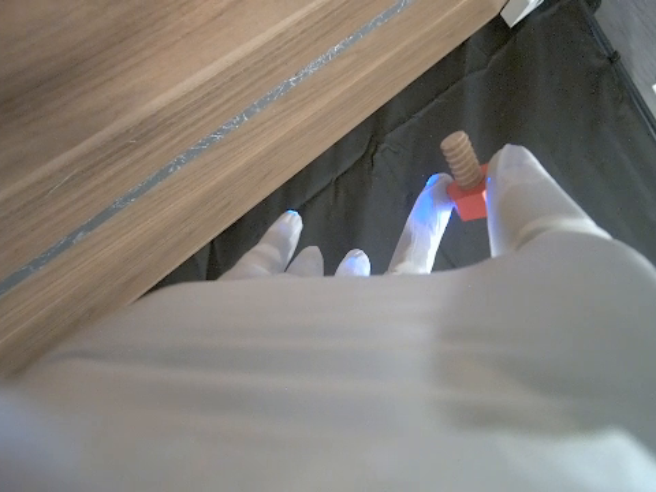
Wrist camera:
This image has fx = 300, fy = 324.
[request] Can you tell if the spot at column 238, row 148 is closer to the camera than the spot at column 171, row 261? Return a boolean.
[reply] True
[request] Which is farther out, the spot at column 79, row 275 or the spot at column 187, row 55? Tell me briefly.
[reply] It's the spot at column 79, row 275.
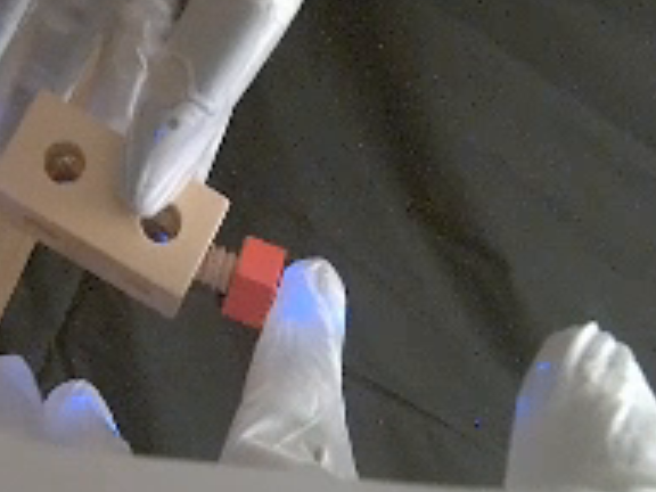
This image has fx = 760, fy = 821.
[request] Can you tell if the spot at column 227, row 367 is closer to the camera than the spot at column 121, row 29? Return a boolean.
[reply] False
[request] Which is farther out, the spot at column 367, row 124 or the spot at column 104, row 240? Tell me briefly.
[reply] It's the spot at column 367, row 124.
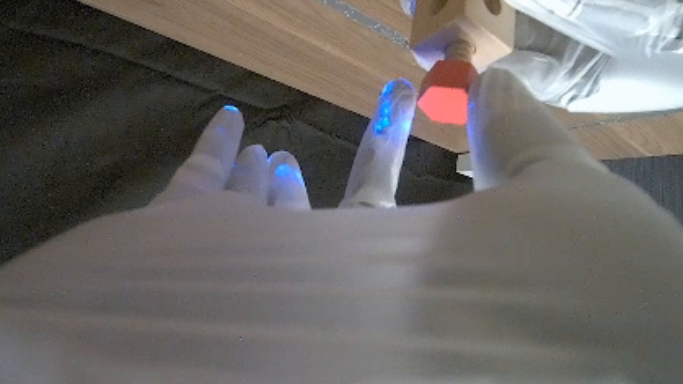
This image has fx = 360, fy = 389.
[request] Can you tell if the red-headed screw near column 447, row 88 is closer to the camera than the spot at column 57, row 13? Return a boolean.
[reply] True
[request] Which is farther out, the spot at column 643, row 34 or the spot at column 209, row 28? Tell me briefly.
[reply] It's the spot at column 209, row 28.
